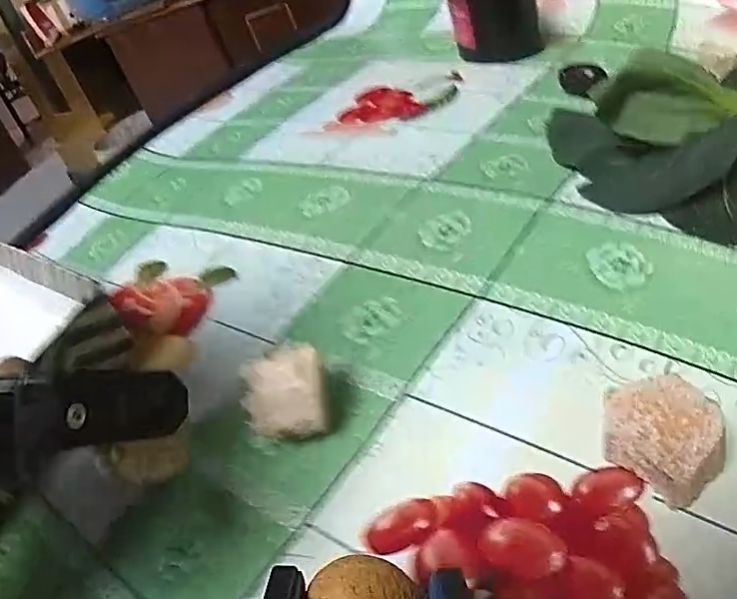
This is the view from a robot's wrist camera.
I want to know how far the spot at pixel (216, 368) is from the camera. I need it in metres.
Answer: 0.219
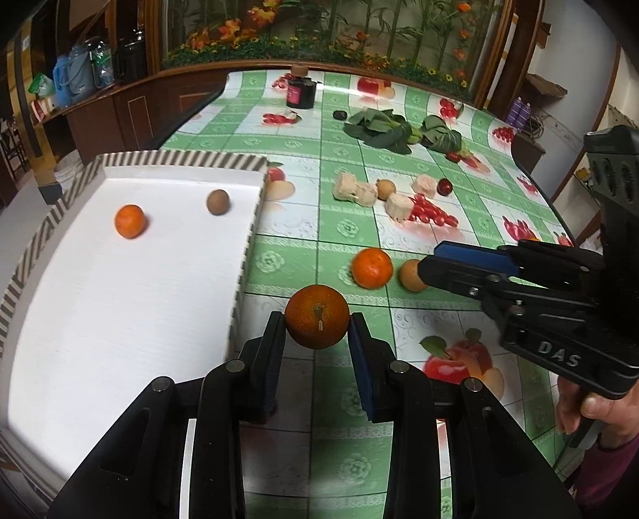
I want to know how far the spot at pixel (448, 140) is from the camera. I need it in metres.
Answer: 0.382
